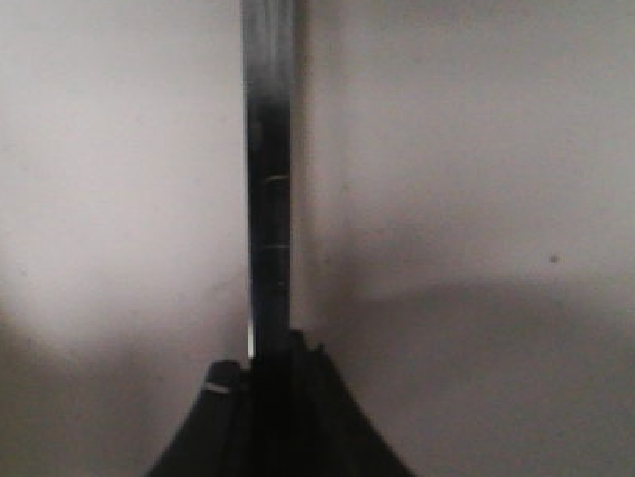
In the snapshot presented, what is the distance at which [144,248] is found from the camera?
4.96 inches

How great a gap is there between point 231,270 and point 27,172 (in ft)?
0.123

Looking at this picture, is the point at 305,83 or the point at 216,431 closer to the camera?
the point at 216,431

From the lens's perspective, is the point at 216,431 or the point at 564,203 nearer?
the point at 216,431

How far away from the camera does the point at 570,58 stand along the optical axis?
0.417 ft

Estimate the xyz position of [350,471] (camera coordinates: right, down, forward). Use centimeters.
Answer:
(0.3, 2.5, 8.3)

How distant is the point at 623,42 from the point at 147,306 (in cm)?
8.8

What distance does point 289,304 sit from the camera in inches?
4.98

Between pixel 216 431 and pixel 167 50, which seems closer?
pixel 216 431

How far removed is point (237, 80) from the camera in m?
0.124

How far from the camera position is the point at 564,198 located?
0.423 feet

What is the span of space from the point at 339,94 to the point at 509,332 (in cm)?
4.8

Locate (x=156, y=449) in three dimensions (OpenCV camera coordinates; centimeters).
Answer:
(-2.7, 3.5, 12.9)

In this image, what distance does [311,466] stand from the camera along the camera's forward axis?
0.095 meters

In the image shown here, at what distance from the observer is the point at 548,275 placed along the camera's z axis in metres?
0.130

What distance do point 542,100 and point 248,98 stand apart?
0.156 feet

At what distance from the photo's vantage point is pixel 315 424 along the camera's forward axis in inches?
3.70

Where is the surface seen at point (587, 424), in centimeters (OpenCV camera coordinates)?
(4.4, 3.1, 13.2)

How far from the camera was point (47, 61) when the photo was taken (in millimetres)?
123

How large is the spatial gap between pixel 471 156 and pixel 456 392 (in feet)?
0.128
